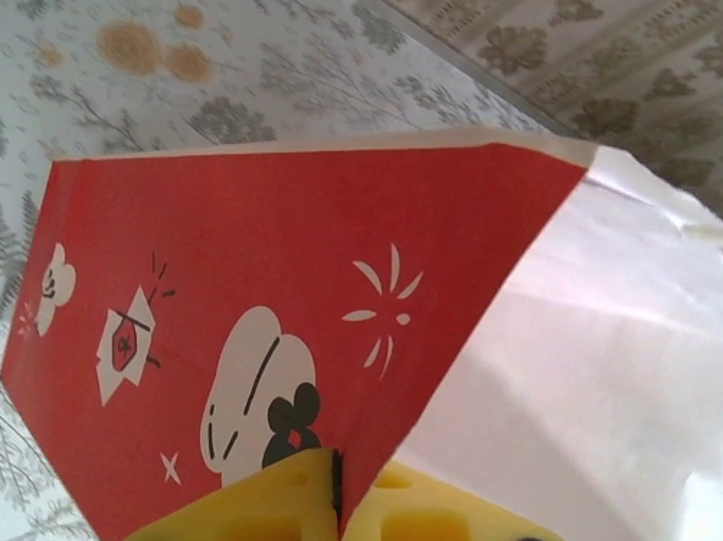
**Question:** Would the point at <470, 87> be farther from the viewpoint than the point at <308, 374>? True or false?
**Answer:** True.

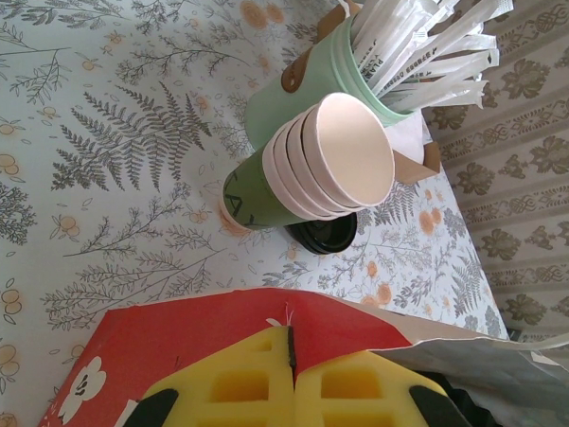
**Question:** Would the point at <113, 206> be farther from the viewpoint than the point at <400, 375>? True or false?
**Answer:** True.

